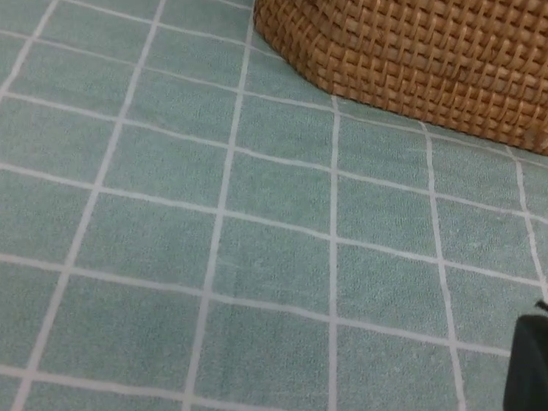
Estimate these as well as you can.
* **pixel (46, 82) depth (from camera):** 30.7cm
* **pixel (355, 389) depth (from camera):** 24.0cm
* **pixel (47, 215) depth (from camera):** 25.6cm
